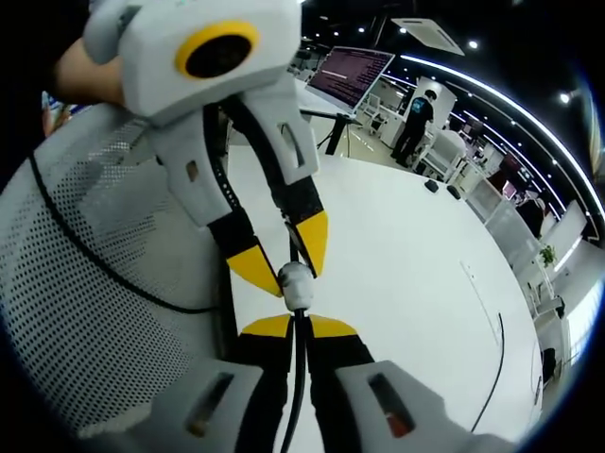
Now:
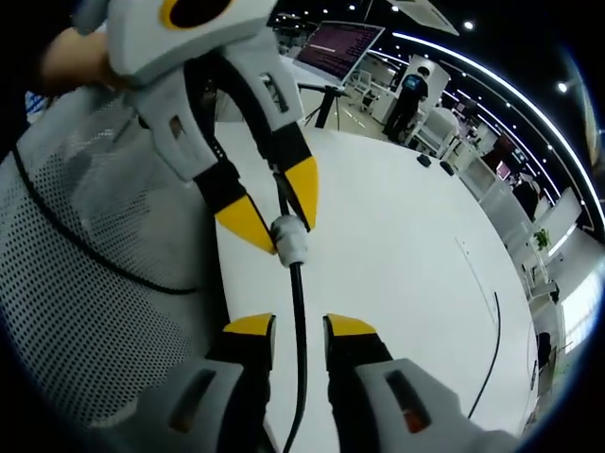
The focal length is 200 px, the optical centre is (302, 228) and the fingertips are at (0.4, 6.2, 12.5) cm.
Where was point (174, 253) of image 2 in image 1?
[182, 275]
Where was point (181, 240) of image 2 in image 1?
[189, 263]
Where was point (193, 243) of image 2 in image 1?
[201, 267]
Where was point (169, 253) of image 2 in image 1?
[178, 274]
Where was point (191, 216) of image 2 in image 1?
[200, 242]
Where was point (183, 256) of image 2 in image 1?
[192, 278]
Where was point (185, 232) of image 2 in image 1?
[194, 256]
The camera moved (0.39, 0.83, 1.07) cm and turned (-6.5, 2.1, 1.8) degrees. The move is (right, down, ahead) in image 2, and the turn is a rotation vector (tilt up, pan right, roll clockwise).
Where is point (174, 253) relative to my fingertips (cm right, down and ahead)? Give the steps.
Same point in image 1: (182, 275)
Lens distortion: too large to triangulate
Depth ~ 20.4 cm
Right of the camera ~ -15.4 cm
Down from the camera ~ 3.0 cm
Offset = (right, down, depth) - fingertips = (-15.4, 3.0, 20.4) - (0.4, 6.2, 12.5) = (-15.8, -3.2, 7.9) cm
Between the fingers? no
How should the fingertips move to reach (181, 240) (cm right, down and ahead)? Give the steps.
Same point in image 1: (189, 263)
Lens distortion: too large to triangulate
Depth ~ 22.1 cm
Right of the camera ~ -15.5 cm
Down from the camera ~ 1.5 cm
Offset = (right, down, depth) - fingertips = (-15.5, 1.5, 22.1) - (0.4, 6.2, 12.5) = (-15.9, -4.7, 9.6) cm
Between the fingers? no
